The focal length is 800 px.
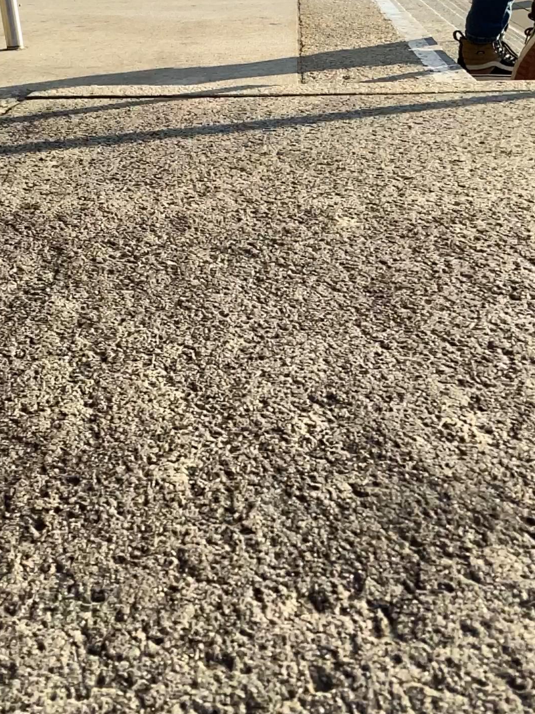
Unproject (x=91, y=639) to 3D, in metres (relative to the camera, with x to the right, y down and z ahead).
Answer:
(-0.08, 0.13, 0.37)

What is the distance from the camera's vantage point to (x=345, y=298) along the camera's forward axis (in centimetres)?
65

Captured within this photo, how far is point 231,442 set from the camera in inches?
19.5

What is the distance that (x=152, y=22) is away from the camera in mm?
2494

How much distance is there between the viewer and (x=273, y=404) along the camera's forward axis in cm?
53

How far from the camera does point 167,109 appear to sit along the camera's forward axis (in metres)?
1.33

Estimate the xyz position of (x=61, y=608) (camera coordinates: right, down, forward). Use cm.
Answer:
(-10, 12, 39)

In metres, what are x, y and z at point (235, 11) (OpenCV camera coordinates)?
(-0.11, -1.15, 2.68)

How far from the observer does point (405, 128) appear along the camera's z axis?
1.14 meters

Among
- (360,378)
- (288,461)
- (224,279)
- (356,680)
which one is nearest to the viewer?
(356,680)

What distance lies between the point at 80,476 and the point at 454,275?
371 millimetres

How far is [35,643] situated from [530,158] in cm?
84

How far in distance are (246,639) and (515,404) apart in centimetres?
25

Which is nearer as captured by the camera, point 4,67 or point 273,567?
point 273,567

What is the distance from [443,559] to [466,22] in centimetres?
195

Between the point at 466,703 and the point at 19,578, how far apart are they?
222mm

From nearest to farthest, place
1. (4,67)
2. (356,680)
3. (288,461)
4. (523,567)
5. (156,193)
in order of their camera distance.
(356,680) < (523,567) < (288,461) < (156,193) < (4,67)

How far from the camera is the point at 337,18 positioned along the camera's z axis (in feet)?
8.36

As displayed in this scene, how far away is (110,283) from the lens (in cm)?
68

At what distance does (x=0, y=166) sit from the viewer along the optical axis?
101 centimetres

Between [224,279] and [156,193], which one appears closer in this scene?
[224,279]

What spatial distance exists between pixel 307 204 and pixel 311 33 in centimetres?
162
